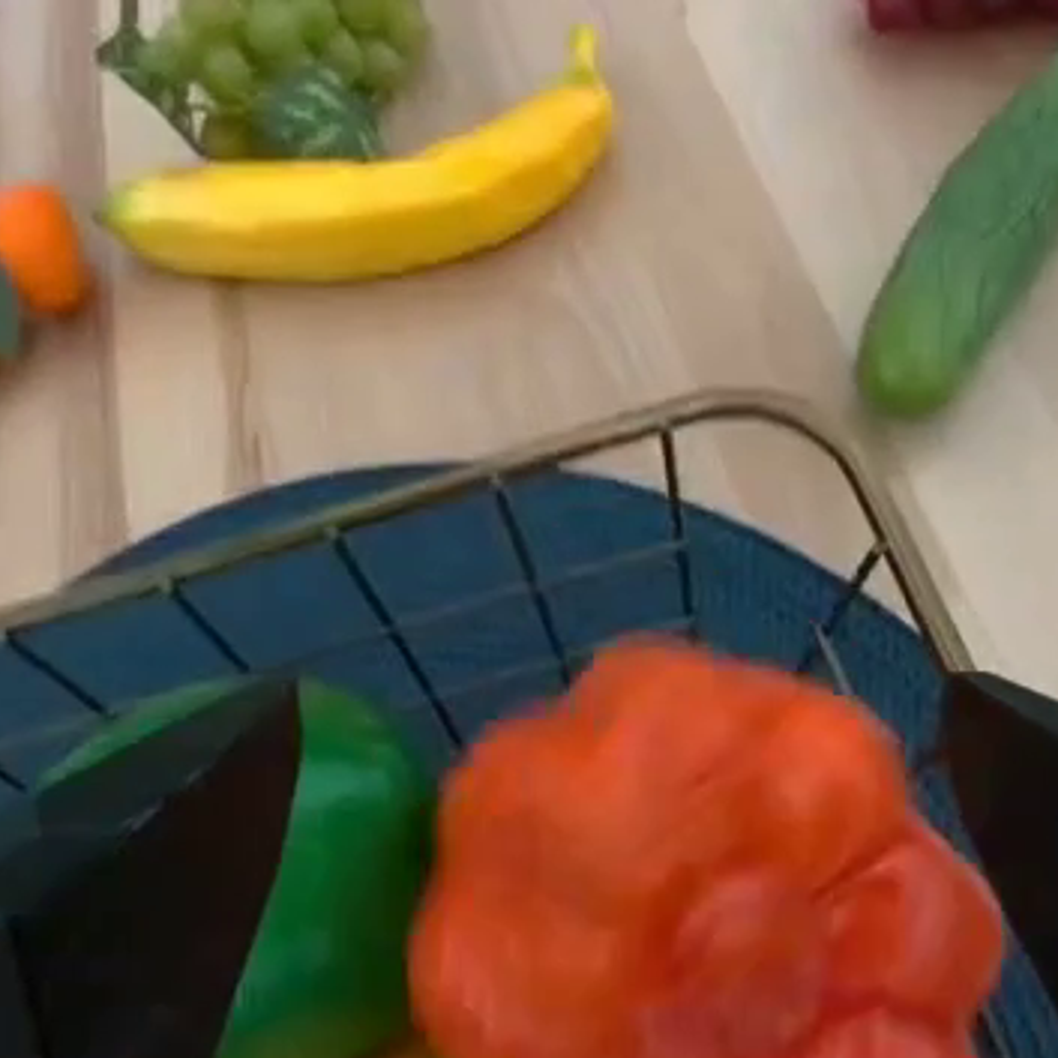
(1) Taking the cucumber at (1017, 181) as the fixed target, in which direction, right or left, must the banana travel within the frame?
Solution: right
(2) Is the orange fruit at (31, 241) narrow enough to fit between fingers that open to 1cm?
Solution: Nope.
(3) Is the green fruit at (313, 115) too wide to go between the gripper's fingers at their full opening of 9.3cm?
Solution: Nope.
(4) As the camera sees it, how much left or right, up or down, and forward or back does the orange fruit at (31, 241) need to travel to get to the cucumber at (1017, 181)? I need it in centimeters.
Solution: 30.7 right, 0.1 up, 5.3 back
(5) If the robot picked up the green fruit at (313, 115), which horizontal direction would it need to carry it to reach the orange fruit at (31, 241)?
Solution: left
